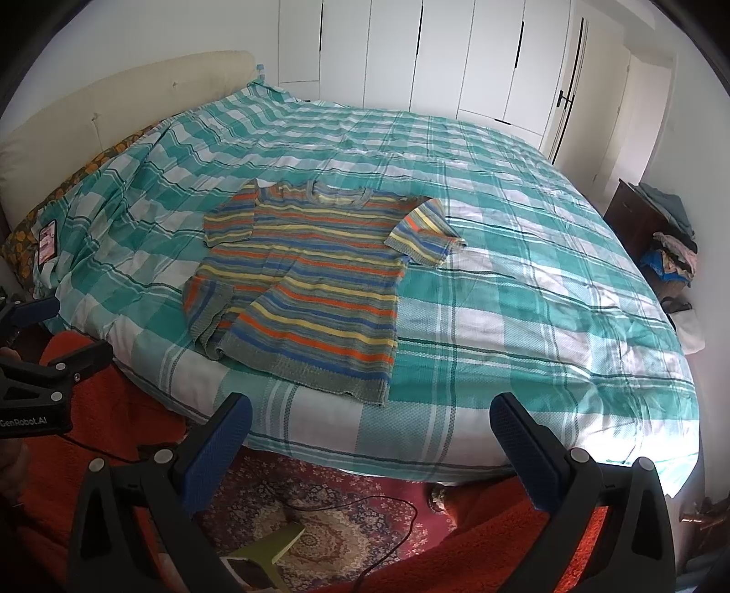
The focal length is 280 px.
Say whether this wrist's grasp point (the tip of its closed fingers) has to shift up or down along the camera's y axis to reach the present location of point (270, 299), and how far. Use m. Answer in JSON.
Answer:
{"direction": "up", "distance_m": 0.055}

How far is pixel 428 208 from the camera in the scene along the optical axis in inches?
20.06

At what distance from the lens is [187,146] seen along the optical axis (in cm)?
66.9

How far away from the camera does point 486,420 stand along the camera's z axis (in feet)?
0.890

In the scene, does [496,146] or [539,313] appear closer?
[539,313]

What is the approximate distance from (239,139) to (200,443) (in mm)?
1168

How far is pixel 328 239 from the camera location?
49.4cm

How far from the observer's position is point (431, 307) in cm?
39.5

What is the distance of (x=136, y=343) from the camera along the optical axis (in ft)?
0.992

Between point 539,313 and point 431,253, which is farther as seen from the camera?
point 431,253

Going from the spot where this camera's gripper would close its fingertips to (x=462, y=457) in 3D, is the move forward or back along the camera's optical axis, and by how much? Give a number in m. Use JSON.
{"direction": "forward", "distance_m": 0.138}

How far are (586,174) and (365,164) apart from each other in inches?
111.55

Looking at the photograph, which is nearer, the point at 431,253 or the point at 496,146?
the point at 431,253

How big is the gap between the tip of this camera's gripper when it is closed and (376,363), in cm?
18.7

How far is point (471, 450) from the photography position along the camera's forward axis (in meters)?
0.265

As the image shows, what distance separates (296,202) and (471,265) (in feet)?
1.317

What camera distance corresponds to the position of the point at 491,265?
1.539 ft

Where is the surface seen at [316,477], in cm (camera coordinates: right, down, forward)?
(-13.4, 41.9, 62.0)

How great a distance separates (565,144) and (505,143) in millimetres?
1642

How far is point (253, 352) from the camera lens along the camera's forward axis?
323 mm

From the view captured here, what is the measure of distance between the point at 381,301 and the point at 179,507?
0.359m

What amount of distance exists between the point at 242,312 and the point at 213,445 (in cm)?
29.1

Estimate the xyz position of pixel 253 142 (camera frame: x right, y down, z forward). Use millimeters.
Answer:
(-442, -657, 862)

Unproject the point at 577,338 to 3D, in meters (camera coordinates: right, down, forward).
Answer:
(0.343, 0.042, 0.368)

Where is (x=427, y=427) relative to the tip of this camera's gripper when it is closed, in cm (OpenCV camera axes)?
(5.9, 8.2, 14.1)

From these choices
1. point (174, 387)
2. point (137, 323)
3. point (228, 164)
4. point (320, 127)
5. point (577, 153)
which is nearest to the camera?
point (174, 387)

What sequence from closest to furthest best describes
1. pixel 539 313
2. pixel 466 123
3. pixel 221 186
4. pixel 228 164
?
pixel 539 313, pixel 221 186, pixel 228 164, pixel 466 123
